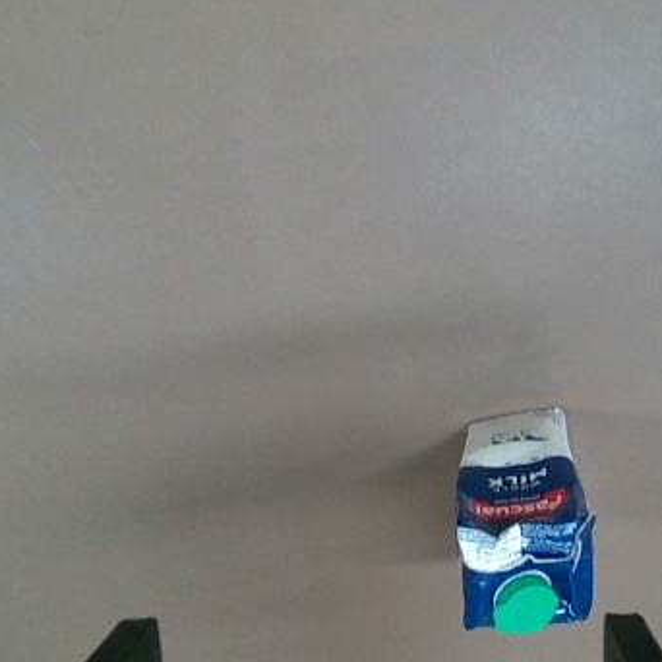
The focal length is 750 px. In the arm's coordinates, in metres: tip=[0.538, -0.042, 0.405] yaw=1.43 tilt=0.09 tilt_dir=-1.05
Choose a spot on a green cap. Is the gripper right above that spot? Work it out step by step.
Green cap: at (525, 604)
Where the gripper would land: (451, 342)
Gap right in the picture ≈ 0.045 m
Gap up in the picture ≈ -0.105 m
Picture right, in the arm's axes = (cos(yaw), sin(yaw)) = (cos(1.43), sin(1.43)) = (0.140, 0.990)
Picture up, in the arm's axes = (-sin(yaw), cos(yaw)) = (-0.990, 0.140)
Move = gap right × picture right + gap up × picture up = 0.045 × (0.140, 0.990) + (-0.105) × (-0.990, 0.140) = (0.110, 0.030) m
Goal = tip + move = (0.538, -0.042) + (0.110, 0.030) = (0.648, -0.012) m
Length of the move = √(0.110² + 0.030²) = 0.114 m
Lined up (within 0.02 m)? 0.114 ≥ 0.02, so no
